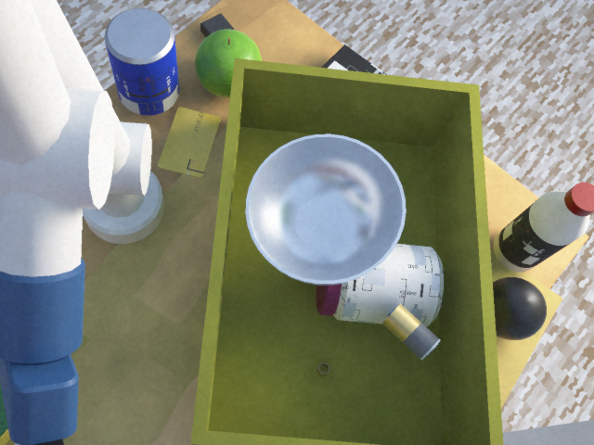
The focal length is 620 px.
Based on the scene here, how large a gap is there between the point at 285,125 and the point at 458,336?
12.21 inches

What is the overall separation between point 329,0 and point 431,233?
1.519m

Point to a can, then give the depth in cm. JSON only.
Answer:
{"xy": [143, 60], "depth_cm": 64.4}

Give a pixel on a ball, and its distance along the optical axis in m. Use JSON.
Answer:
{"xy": [518, 308], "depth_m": 0.638}

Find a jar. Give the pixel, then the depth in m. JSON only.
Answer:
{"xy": [389, 288], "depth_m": 0.608}

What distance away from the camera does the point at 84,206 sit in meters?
0.345

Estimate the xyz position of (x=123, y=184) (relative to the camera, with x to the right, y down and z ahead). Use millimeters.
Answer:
(-158, -35, 562)

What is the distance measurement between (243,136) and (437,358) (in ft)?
1.101

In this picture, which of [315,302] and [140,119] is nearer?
[315,302]

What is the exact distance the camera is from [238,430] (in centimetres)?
61.7

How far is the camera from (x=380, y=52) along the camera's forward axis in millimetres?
1994

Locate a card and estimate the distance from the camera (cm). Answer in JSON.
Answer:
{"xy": [189, 142], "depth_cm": 73.4}

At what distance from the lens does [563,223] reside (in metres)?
0.617

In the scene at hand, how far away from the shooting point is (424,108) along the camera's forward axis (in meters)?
0.693

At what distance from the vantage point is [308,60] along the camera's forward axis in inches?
31.57

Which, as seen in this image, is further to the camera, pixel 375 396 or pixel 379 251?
pixel 375 396

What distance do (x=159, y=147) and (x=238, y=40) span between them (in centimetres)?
15.6

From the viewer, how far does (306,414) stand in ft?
2.071

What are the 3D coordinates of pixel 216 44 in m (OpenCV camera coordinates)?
(-0.092, -0.205, 0.707)

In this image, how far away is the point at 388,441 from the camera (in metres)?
0.632

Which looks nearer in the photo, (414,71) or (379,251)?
(379,251)
